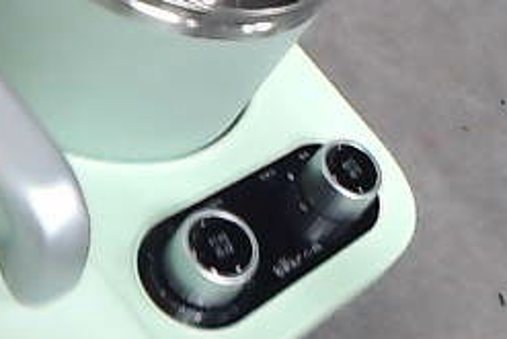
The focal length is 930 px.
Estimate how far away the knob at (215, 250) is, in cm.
35.6
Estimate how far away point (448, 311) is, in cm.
50.1
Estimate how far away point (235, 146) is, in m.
0.41
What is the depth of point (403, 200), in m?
0.45
